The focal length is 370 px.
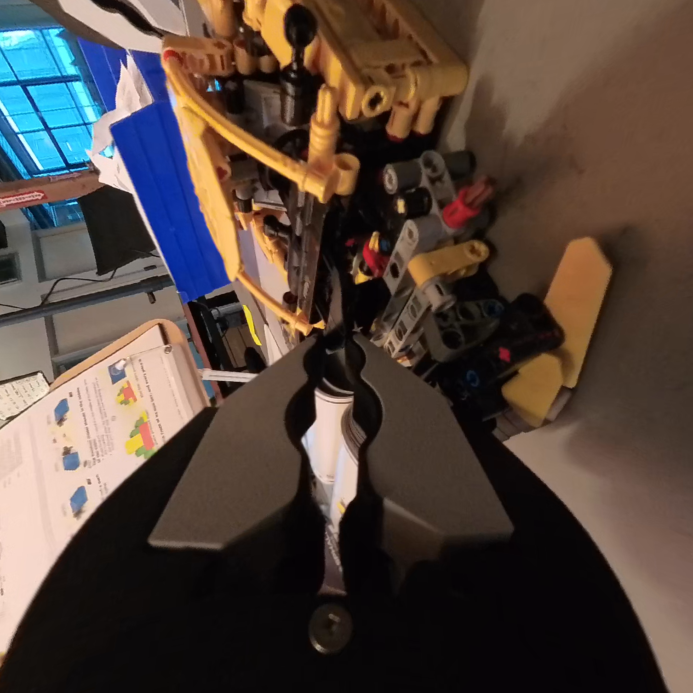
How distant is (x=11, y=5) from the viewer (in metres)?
4.866

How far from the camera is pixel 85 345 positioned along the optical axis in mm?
4318

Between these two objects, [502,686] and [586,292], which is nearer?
[502,686]

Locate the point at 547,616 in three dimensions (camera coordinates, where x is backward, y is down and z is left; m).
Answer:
(-0.052, 0.040, -0.029)

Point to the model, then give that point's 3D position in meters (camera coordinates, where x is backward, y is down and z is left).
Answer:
[329,129], at (-0.100, -0.055, 0.004)

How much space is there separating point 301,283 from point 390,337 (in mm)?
42

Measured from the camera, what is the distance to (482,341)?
10.1cm

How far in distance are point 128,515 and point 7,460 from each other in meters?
0.633

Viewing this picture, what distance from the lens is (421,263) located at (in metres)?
0.106

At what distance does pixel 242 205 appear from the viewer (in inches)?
6.81

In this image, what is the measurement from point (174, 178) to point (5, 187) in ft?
14.993

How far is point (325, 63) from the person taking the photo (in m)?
0.101

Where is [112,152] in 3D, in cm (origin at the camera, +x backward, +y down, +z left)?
(-54.1, -27.1, 33.3)

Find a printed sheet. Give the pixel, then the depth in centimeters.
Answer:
(65, 478), 46.5 centimeters

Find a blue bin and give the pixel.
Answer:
[166, 196]

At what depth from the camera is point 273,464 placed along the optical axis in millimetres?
77

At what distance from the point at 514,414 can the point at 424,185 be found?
0.227ft

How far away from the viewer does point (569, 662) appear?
0.045 m

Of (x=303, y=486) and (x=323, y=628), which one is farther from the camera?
(x=303, y=486)

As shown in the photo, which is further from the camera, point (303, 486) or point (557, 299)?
point (557, 299)
